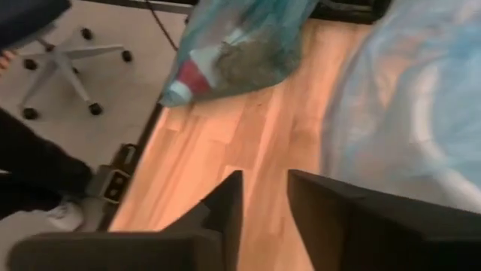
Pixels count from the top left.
Q1. remaining TCP advance to the red-and-white bottle at (192, 78)? Reply in plain English.
A1. About 30.5cm.

Q2. What lateral offset separates the red-and-white bottle at (192, 78) from the gripper's fingertips? Reply in plain English.
A2. For the red-and-white bottle at (192, 78): 9.1cm left.

Q3. How much up-down offset separates the red-and-white bottle at (192, 78) from the TCP's approach line in the tool frame? Reply in plain English.
A3. I'd say 0.6cm up.

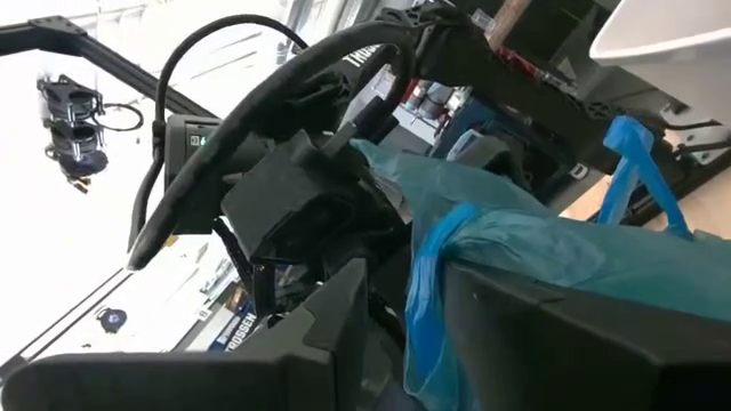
Q4. What lateral offset separates the bag at (440, 257) from the gripper's fingertips? Reply in plain English.
A4. For the bag at (440, 257): 1.0cm right.

Q5. How much up-down offset separates the bag at (440, 257) from the TCP's approach line in the tool frame? Reply in plain English.
A5. I'd say 0.8cm up.

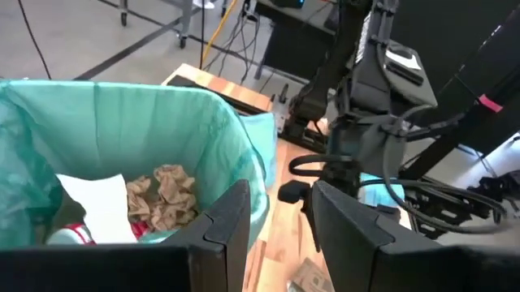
Q6. What lateral offset separates the red-and-white bottle at (69, 236) from the gripper's fingertips? Reply in plain English.
A6. For the red-and-white bottle at (69, 236): 18.9cm left.

Q7. How much up-down offset separates the red-and-white bottle at (69, 236) from the TCP's approach line in the tool frame? Reply in plain English.
A7. I'd say 10.3cm down.

